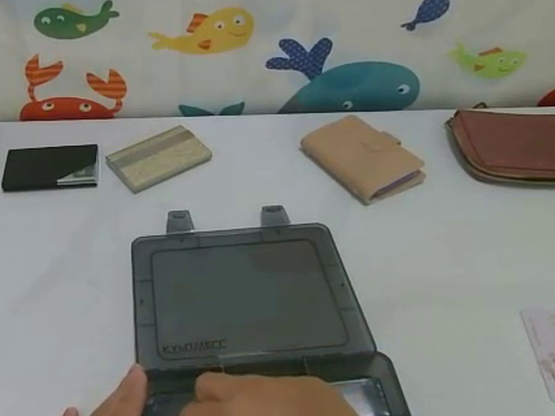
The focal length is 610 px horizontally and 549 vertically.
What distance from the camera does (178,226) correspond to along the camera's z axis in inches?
22.37

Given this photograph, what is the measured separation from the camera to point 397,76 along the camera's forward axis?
2.338 feet

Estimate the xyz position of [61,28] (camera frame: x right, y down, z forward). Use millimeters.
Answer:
(-219, -205, 588)

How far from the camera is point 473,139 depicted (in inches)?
25.92

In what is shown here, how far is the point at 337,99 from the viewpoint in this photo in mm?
732

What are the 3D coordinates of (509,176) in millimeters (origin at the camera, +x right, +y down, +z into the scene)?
(219, -35, 638)

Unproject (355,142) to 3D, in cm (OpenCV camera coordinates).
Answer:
(7.8, -7.6, 65.0)

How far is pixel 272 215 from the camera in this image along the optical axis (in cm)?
58.6

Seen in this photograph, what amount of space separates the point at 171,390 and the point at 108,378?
4.9cm

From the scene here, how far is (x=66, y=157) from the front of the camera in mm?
612

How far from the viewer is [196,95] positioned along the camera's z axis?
0.699 meters

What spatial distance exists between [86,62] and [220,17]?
0.503 ft

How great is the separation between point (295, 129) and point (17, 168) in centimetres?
30.0

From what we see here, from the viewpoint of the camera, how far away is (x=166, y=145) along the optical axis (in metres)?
0.633

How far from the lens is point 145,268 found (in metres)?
0.536
